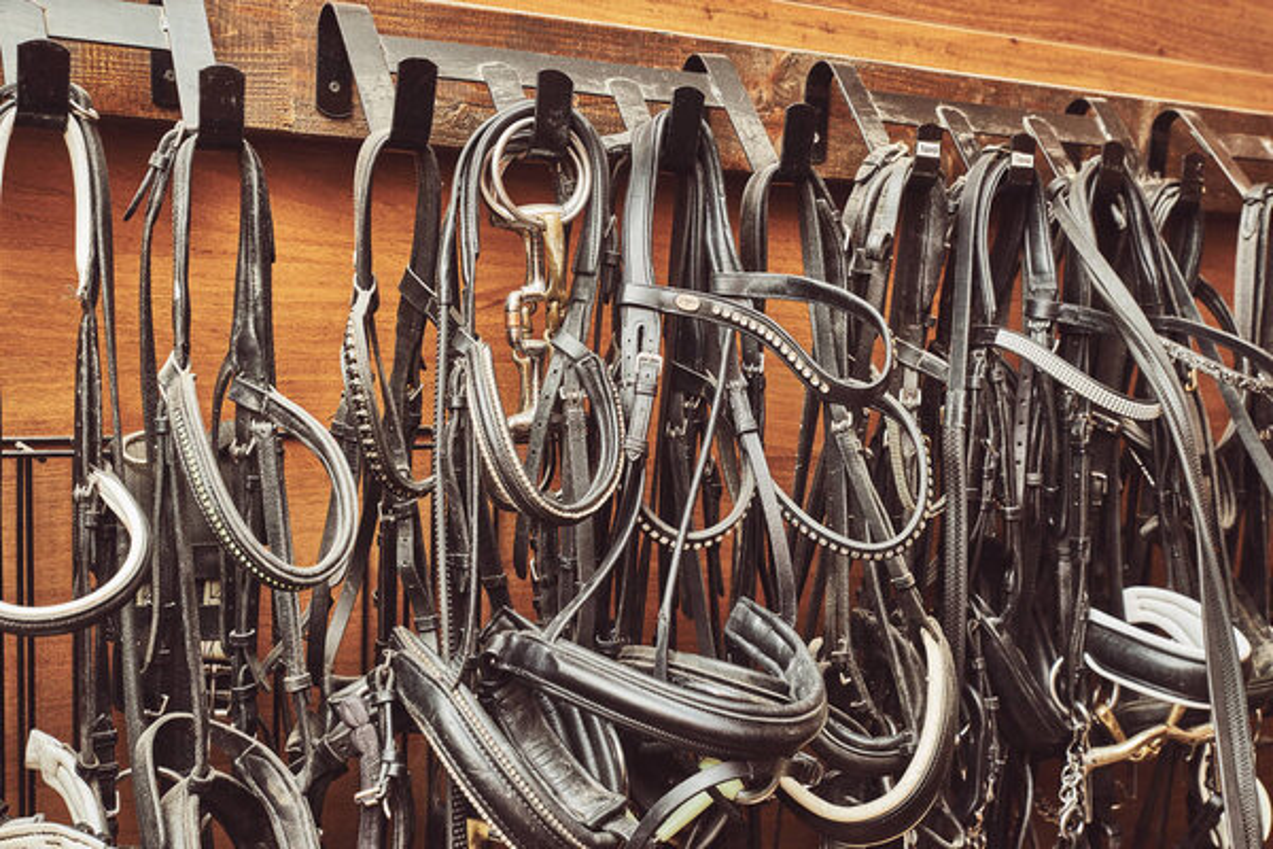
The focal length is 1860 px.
Between point x=626, y=232 and point x=836, y=24, the object deeper in the scene is point x=836, y=24.
Looking through the camera, the metal bar at pixel x=537, y=62 is about 1.31 m away.
The distance of the metal bar at pixel x=537, y=62 from the metal ring at pixel x=533, y=211 is about 0.17 m.
The direct distance between point x=996, y=548 and point x=20, y=268 works out to 0.72 m.
In this image, the depth of the metal ring at pixel x=533, y=211 is roughly 1.19 m.
